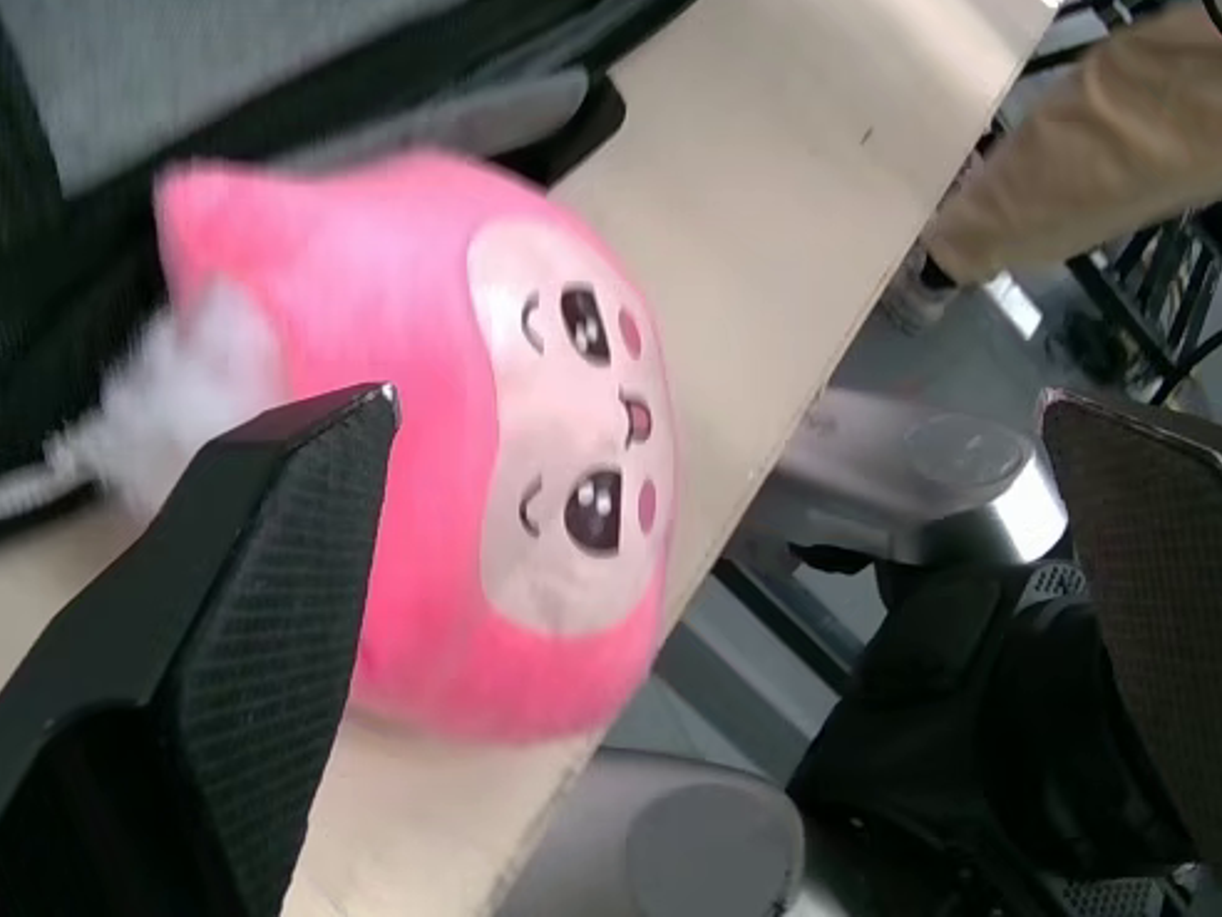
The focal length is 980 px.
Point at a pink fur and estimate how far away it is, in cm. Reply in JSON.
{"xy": [353, 259], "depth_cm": 14.2}
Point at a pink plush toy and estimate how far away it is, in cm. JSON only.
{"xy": [418, 272], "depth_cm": 14.6}
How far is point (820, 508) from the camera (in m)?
0.540
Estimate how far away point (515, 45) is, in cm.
21.5
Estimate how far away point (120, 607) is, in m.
0.062
